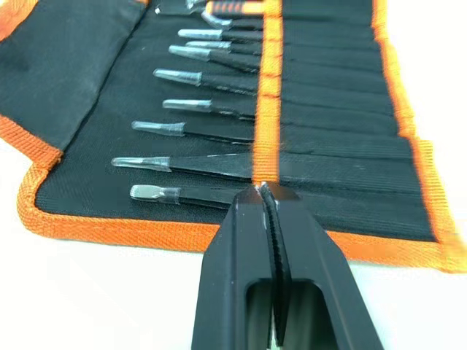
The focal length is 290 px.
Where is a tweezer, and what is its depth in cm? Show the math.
Location: (244, 62)
Edges: (169, 47), (259, 65)
Size in pixels = sqrt((259 - 169)^2 + (65 - 47)^2) = 92 px
True size: about 5.2 cm
Distance = focal length * true size / size in pixels = 290 * 5.2 / 92 = 16.4 cm
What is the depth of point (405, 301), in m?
0.09
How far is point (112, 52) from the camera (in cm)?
15.7
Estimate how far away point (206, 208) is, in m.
0.11
